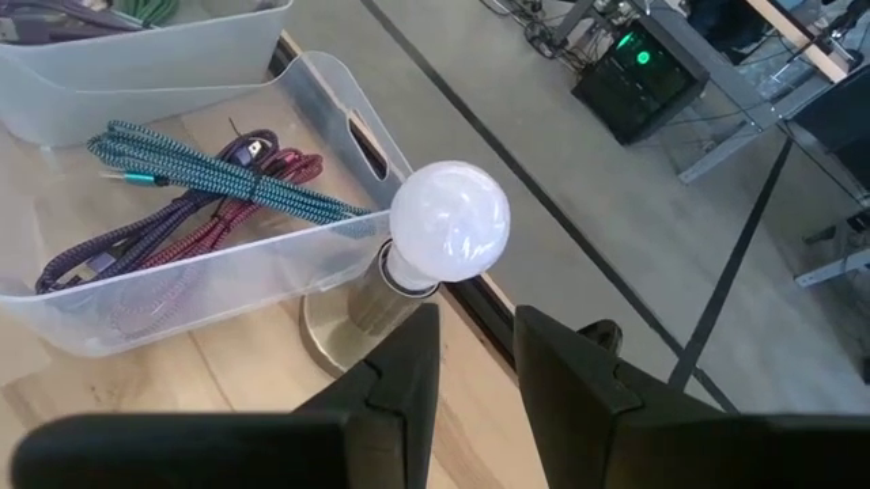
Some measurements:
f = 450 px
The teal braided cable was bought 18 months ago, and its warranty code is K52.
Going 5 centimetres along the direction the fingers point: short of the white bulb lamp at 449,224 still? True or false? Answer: True.
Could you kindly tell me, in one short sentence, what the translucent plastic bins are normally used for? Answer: They are normally used for storing and organizing items.
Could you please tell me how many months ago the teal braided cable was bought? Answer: 18 months ago
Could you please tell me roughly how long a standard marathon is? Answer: About 42.2 kilometres
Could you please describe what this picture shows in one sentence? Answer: A black gripper is pointed at a round white bulb on a metallic base, which stands on a wooden surface beside plastic bins of cables, with a workspace floor in the background.
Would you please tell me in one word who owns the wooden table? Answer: Unknown
